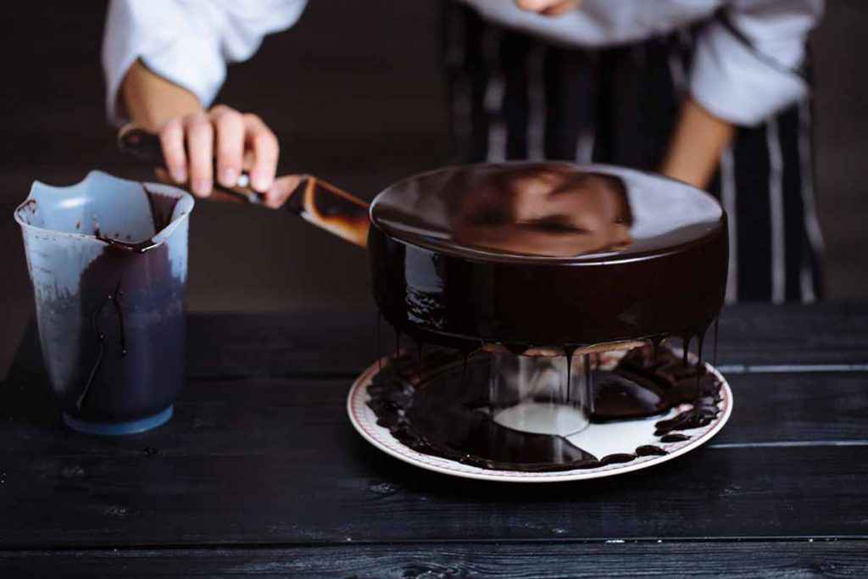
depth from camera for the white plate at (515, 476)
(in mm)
996 millimeters.
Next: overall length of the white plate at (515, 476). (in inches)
8.0 inches.
